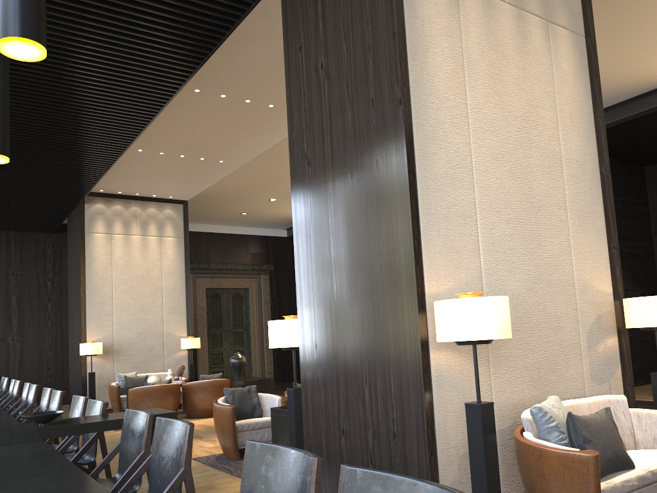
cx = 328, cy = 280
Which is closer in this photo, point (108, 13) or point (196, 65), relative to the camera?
point (108, 13)

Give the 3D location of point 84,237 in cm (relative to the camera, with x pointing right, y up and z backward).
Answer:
(-458, 79, -1066)

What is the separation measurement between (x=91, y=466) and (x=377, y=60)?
3.47 m

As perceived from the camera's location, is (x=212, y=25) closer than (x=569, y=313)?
No

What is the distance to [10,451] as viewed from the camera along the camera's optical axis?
279cm

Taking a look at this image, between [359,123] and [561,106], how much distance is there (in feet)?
5.43

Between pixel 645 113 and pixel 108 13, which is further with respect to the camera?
pixel 645 113

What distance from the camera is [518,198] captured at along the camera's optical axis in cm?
373

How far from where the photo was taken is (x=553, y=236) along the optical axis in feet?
12.8

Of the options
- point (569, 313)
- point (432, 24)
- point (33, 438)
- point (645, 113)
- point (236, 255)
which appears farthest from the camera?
point (236, 255)

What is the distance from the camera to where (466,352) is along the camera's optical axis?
3288 mm

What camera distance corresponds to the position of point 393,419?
3.24 m

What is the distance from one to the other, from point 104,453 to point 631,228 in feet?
33.0

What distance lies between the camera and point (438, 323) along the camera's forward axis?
2.88 metres

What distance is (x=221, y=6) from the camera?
4.71 meters

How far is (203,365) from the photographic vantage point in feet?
48.6

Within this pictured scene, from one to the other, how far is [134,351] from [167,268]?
5.83 feet

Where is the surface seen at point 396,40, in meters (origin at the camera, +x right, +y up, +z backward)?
(0.39, 1.37, -3.24)

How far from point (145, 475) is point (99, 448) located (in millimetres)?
1945

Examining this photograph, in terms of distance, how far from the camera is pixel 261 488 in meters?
1.89

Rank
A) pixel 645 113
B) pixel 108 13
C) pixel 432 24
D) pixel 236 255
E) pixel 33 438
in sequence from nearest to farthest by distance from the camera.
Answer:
1. pixel 33 438
2. pixel 432 24
3. pixel 108 13
4. pixel 645 113
5. pixel 236 255

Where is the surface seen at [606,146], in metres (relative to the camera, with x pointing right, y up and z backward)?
(2.15, 1.04, -4.39)

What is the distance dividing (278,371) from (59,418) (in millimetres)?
11112
